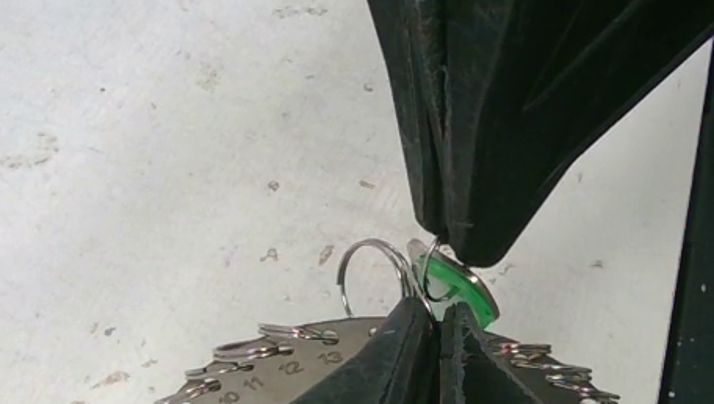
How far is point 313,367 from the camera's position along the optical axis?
16.0 centimetres

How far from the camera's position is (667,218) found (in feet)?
1.043

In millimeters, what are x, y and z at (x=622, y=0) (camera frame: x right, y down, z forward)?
(41, -31, 101)

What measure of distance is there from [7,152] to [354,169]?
15.9cm

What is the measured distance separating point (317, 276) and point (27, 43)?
0.204m

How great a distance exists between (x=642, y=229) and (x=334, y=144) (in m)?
0.157

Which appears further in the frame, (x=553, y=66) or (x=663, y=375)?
(x=663, y=375)

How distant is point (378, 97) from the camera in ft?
1.182

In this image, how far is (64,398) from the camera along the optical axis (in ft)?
0.894

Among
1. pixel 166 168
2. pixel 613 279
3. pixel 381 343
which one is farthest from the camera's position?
pixel 166 168

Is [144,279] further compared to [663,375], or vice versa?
[144,279]

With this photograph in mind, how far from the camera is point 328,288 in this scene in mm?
297

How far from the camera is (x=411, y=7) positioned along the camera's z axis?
103mm

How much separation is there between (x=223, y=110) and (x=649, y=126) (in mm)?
223

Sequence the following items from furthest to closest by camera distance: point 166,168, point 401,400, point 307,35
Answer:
1. point 307,35
2. point 166,168
3. point 401,400

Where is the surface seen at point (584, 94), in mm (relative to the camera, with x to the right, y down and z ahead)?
(40, -19, 114)

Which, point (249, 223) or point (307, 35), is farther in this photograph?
point (307, 35)

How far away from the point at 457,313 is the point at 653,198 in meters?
0.236

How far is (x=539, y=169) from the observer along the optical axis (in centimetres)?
12.2

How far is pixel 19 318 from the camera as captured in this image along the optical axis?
0.292 metres

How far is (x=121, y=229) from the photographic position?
1.034ft

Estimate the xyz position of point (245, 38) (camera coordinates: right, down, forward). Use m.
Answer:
(-0.058, -0.088, 0.384)

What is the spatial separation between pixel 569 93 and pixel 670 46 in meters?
0.021
